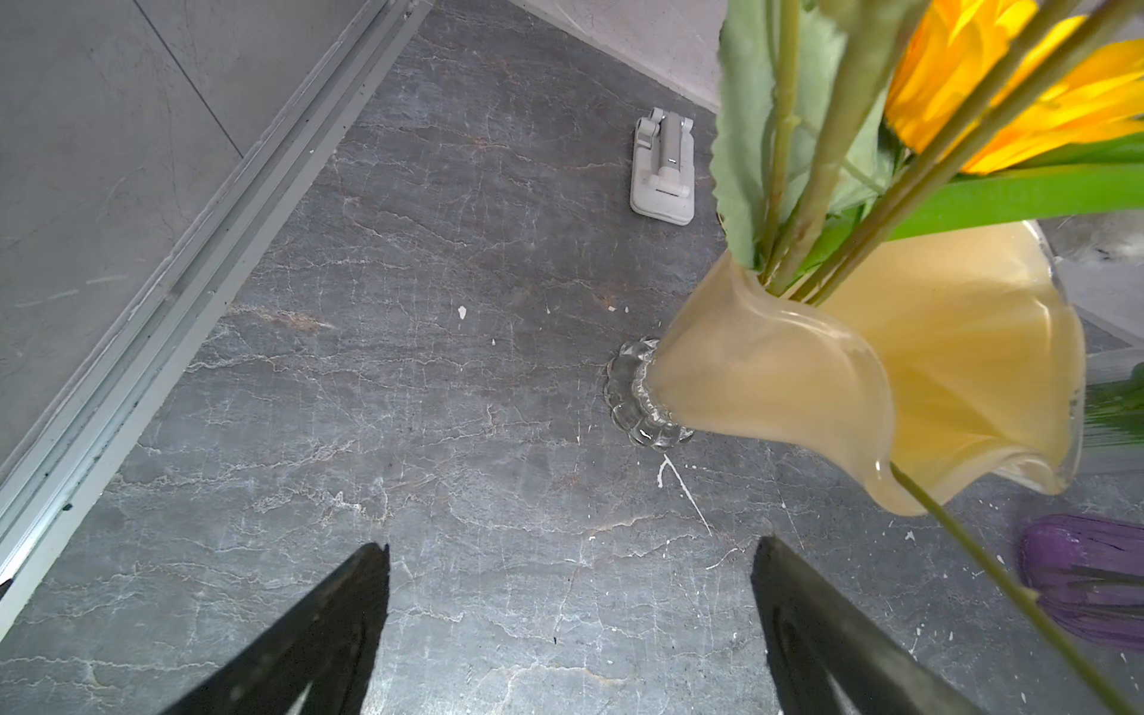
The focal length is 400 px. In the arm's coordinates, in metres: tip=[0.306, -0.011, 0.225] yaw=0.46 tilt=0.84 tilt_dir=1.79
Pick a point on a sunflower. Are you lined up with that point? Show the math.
Sunflower: pixel (967, 31)
Spot straight below the gripper: (495, 518)
Error right in the image ≈ 0.084 m
Error up in the image ≈ 0.115 m
Image right, in the arm's axes = (cos(yaw), sin(yaw)) = (cos(0.46), sin(0.46)) = (0.896, 0.444)
Image up, in the arm's axes = (-sin(yaw), cos(yaw)) = (-0.444, 0.896)
Move = error right * image right + error up * image up = 0.084 * (0.896, 0.444) + 0.115 * (-0.444, 0.896) = (0.024, 0.140) m
Target = tip + move = (0.306, -0.011) + (0.024, 0.140) = (0.330, 0.129) m
Length of the move = sqrt(0.024^2 + 0.140^2) = 0.142 m
Lined up (within 0.02 m)? 0.142 >= 0.02, so no
